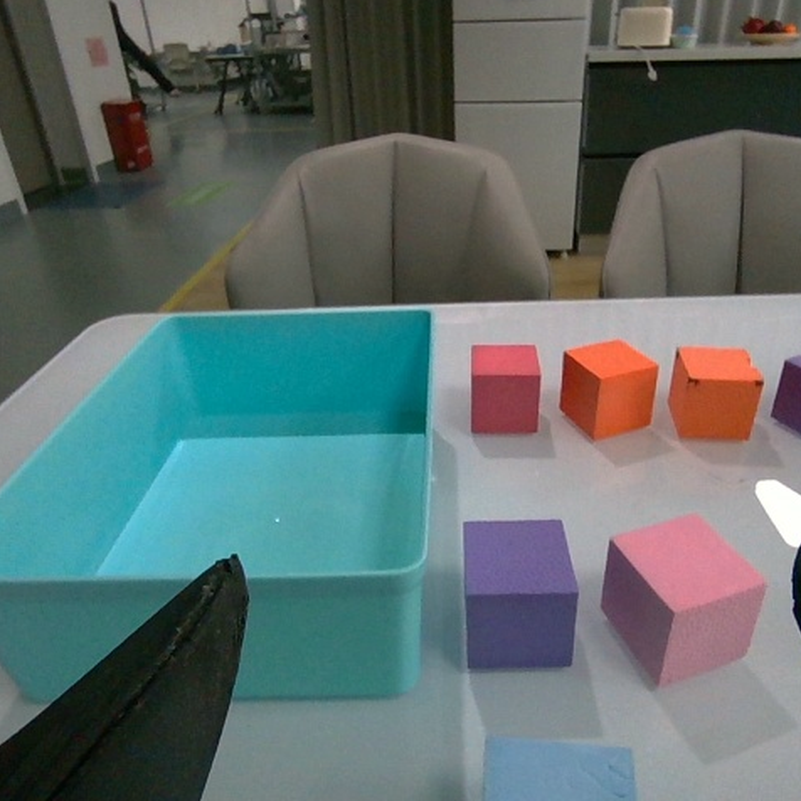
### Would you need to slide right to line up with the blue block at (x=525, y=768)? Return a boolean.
true

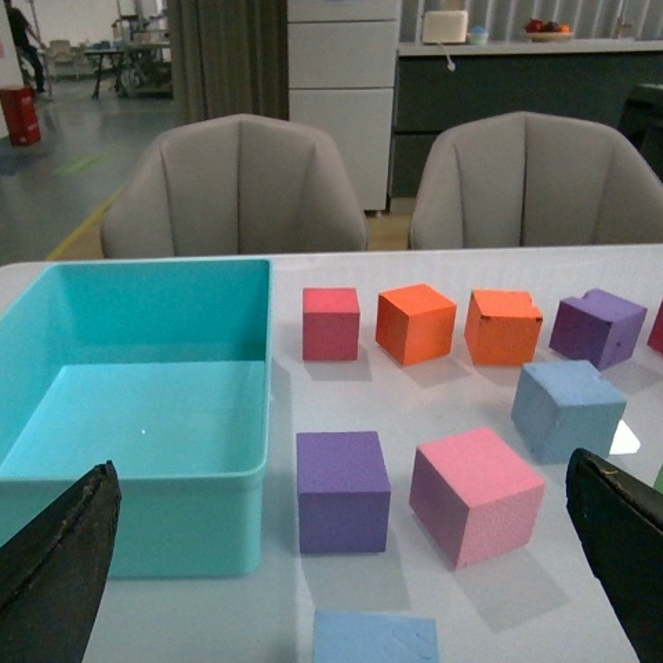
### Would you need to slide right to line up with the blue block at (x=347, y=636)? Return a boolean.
true

